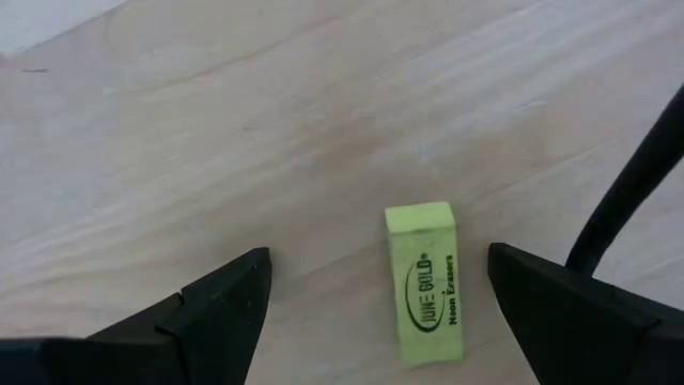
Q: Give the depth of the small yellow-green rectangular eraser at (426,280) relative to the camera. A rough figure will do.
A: 10 cm
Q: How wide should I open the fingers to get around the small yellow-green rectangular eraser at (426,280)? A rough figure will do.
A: 2 cm
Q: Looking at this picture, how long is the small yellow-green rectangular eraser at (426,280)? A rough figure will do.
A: 5 cm
